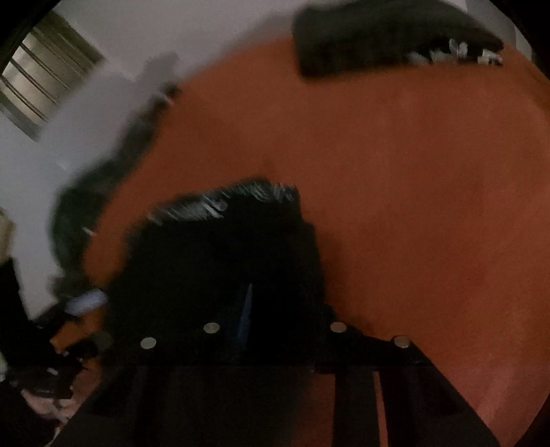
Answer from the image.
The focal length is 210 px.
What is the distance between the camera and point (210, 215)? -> 0.193 meters
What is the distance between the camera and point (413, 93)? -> 0.179 meters
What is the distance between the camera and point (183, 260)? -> 0.181 meters
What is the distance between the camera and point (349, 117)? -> 0.209 meters
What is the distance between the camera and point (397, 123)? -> 0.175 meters
